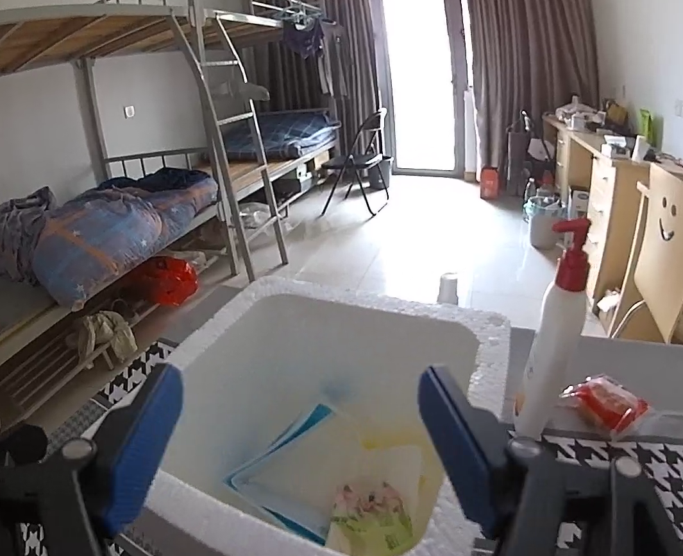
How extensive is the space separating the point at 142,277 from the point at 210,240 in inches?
27.24

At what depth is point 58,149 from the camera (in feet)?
5.952

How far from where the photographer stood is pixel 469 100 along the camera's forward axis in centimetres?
322.6

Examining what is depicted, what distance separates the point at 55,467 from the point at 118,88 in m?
2.870

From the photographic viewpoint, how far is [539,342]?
284 mm

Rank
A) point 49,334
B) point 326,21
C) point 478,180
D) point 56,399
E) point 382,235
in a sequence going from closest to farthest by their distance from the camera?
point 56,399
point 49,334
point 382,235
point 326,21
point 478,180

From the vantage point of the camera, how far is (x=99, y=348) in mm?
1425

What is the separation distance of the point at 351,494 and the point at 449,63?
12.234 feet

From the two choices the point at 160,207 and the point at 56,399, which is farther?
the point at 160,207

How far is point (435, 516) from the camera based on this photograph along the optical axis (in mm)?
117

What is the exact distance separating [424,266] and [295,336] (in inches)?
78.44

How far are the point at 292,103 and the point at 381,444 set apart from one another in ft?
12.646

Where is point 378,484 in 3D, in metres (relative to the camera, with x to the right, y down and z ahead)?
(0.027, 0.135, 0.232)

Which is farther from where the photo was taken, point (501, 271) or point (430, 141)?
point (430, 141)

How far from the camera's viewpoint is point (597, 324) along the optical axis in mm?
1550

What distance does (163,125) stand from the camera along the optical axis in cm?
264.5

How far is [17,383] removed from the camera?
119.3 cm

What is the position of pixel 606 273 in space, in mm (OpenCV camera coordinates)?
(1240, -9, 1529)

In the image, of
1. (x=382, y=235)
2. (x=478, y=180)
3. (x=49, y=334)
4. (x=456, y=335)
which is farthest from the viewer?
(x=478, y=180)

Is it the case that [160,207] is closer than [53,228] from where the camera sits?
No

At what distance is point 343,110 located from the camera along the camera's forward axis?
3.454 m

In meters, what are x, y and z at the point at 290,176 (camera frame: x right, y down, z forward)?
(-0.400, -0.801, 3.034)

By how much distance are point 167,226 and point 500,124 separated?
112.08 inches
